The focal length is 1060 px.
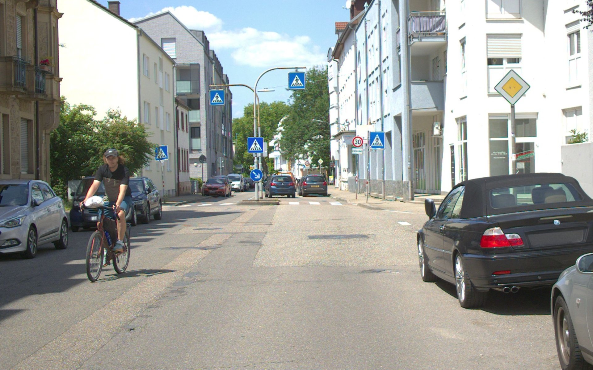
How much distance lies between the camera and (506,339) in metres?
9.36

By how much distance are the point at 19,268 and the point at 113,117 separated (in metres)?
42.2

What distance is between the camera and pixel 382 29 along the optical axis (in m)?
58.5

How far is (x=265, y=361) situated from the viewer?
833 cm

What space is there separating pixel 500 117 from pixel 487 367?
3257 centimetres

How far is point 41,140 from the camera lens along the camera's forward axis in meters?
35.9

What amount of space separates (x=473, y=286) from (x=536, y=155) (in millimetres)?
29816

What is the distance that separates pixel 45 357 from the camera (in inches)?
334

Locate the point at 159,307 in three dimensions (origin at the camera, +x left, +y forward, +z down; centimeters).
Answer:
(147, 1152, 137)

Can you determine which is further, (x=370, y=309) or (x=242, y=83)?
(x=242, y=83)

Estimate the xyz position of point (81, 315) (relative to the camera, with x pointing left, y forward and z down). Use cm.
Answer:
(218, 1083, 137)

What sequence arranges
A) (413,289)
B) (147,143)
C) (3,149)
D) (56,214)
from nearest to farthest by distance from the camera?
(413,289) < (56,214) < (3,149) < (147,143)

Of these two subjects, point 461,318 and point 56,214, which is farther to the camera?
point 56,214

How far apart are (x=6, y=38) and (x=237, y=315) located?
23230 millimetres

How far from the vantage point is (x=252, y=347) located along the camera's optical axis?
8.82m

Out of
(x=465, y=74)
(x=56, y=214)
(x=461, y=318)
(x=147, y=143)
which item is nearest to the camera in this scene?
(x=461, y=318)

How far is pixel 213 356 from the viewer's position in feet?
27.9

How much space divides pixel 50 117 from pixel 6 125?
15.9 ft

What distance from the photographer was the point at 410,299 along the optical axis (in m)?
12.3

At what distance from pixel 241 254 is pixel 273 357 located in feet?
33.7

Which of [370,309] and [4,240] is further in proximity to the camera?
[4,240]

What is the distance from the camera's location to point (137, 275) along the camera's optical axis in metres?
15.2

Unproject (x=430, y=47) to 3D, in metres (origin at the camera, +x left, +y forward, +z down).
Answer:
(-6.04, 46.96, -5.88)
